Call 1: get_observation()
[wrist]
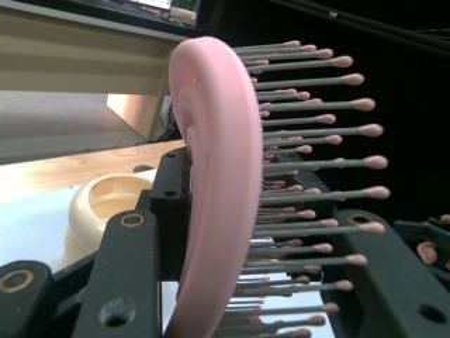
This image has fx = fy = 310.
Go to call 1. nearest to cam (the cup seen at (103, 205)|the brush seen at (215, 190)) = brush
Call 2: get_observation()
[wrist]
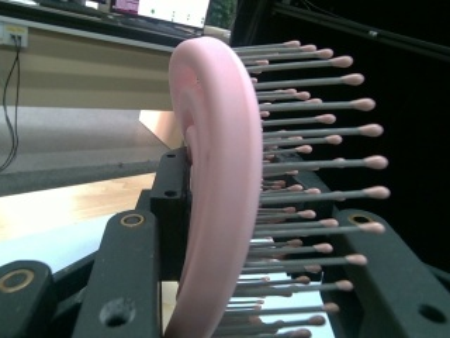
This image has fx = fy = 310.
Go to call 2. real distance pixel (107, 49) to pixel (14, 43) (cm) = 40.3
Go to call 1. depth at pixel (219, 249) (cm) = 5.6
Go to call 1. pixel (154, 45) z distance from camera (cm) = 173.7
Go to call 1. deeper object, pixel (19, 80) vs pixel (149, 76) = pixel (149, 76)
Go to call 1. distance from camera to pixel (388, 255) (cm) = 6.5
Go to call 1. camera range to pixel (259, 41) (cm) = 136.2
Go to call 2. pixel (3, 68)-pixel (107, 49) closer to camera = pixel (3, 68)
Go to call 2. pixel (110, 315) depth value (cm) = 4.8
